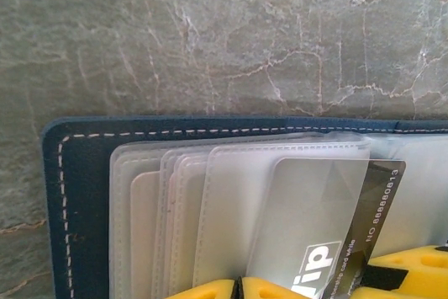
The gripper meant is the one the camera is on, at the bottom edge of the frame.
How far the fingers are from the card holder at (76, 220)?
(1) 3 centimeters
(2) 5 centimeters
(2) 5 centimeters
